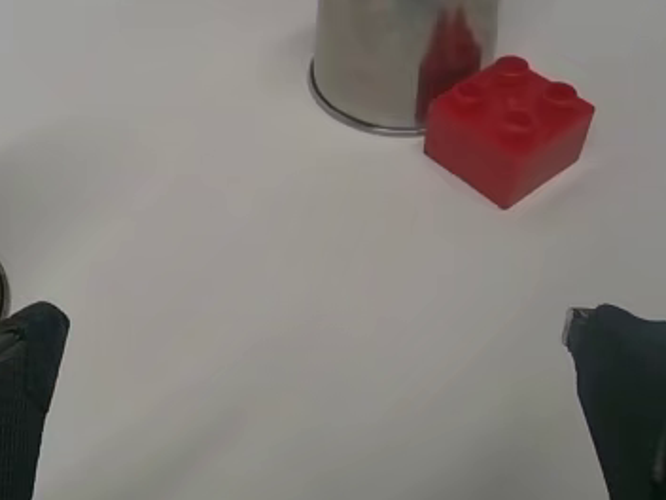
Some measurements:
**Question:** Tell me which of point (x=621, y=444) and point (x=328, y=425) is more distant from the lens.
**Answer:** point (x=328, y=425)

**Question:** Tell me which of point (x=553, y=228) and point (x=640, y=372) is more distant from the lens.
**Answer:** point (x=553, y=228)

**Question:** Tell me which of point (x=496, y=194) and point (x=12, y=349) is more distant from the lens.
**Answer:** point (x=496, y=194)

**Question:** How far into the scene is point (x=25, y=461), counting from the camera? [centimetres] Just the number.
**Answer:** 8.3

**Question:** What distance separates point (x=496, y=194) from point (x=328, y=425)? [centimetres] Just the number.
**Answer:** 8.2

